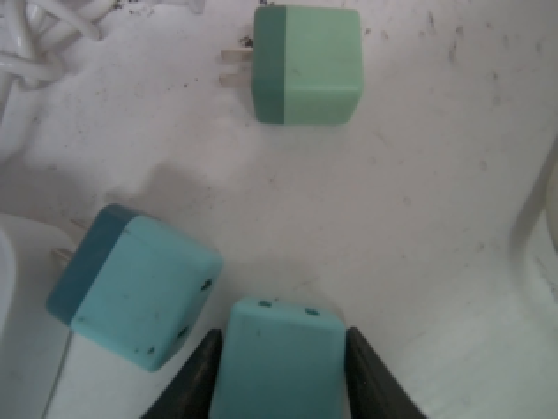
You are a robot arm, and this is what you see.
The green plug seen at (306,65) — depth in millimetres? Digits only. 92
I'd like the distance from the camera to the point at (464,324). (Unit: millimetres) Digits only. 97
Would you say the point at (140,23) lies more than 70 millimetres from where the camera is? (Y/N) Y.
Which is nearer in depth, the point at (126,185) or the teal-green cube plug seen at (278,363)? teal-green cube plug seen at (278,363)
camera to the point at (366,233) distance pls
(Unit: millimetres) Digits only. 106
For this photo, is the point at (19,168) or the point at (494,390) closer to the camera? point at (494,390)
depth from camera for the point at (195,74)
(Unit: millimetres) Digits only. 124
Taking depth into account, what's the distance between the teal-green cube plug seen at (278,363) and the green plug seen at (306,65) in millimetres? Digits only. 102
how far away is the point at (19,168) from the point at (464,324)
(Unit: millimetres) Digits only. 216
